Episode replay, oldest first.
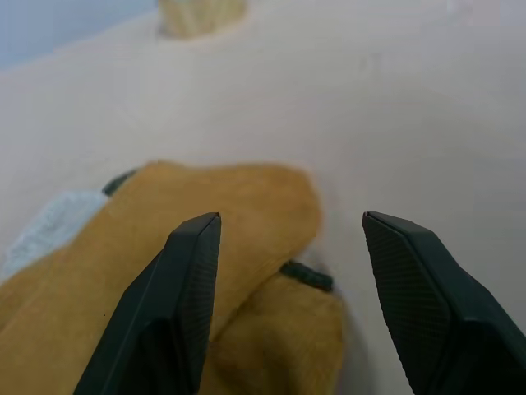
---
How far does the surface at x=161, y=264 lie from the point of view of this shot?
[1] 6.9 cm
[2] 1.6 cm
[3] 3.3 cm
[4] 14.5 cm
[1]
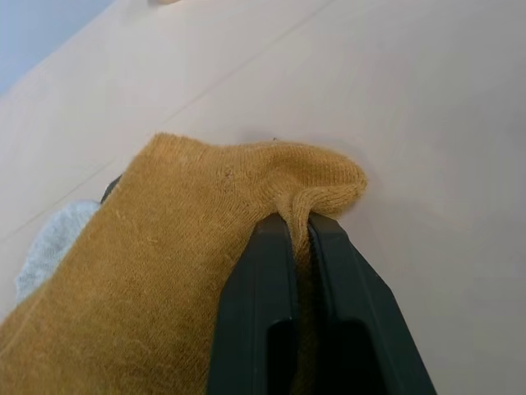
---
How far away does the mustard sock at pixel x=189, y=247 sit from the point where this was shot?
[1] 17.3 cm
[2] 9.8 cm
[2]
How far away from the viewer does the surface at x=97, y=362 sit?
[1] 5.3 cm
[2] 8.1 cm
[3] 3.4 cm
[2]
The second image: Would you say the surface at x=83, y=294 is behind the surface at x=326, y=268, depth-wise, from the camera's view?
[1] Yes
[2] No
[1]
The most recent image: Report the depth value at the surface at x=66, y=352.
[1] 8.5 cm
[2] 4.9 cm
[1]
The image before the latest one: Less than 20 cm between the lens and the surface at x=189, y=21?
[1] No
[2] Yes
[1]
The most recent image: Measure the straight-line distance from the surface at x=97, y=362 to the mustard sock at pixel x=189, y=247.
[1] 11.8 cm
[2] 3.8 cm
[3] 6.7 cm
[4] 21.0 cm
[2]
